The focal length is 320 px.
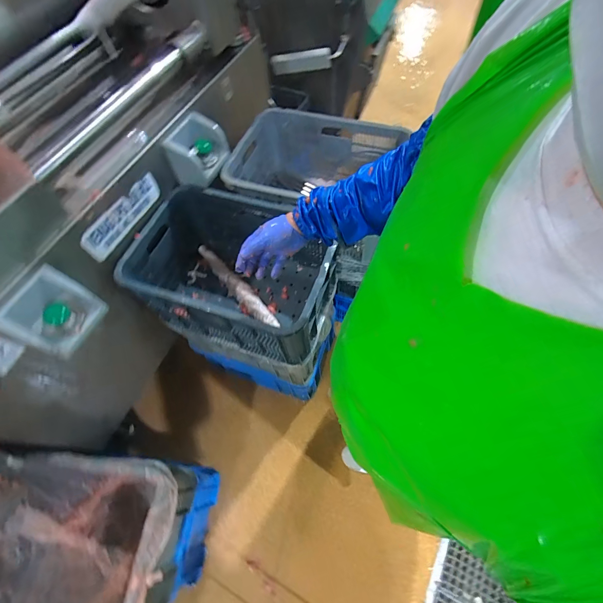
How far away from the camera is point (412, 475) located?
25.4cm

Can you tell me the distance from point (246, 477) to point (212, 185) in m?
1.073

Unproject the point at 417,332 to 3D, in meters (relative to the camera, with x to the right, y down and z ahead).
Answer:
(0.090, 0.024, 0.247)

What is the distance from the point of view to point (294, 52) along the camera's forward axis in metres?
1.348

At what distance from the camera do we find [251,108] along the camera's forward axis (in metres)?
1.161

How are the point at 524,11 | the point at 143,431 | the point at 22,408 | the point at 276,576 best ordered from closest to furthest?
the point at 524,11 < the point at 22,408 < the point at 276,576 < the point at 143,431

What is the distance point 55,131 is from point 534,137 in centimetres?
123.8

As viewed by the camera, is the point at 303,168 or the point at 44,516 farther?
the point at 303,168

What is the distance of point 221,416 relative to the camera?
1315mm

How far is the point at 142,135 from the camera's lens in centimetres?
89.6

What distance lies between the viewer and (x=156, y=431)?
1.289 m

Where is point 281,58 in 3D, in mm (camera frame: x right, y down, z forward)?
(-84, -1032, 1358)

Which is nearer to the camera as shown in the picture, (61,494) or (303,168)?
(61,494)

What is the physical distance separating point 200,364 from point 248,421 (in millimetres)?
331

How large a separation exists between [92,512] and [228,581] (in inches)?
19.56

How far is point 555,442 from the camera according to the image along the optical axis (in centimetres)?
15.2

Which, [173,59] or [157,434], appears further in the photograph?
[157,434]

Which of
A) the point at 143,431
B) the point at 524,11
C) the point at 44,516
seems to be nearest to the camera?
the point at 524,11

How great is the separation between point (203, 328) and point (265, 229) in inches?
19.95

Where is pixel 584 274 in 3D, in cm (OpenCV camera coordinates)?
(12.6, -1.2, 14.3)

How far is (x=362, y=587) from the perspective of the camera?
3.457 feet

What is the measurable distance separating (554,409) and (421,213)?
165 mm

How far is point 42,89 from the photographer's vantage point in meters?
0.993
